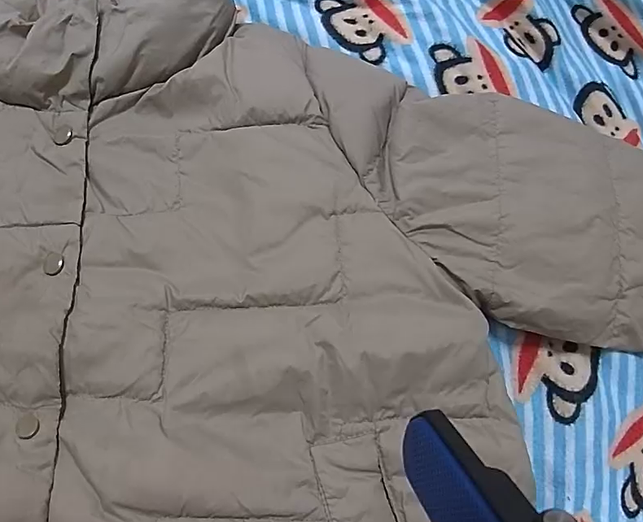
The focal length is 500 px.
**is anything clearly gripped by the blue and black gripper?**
no, nothing clearly gripped

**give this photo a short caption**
puffer jacket on striped cartoon fabric

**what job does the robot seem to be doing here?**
it looks like it's handling or folding a jacket that's laid out flat.

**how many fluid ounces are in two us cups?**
16 fluid ounces

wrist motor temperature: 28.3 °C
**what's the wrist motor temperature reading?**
28.3 °c

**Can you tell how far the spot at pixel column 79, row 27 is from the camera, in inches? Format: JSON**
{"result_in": 12.2}

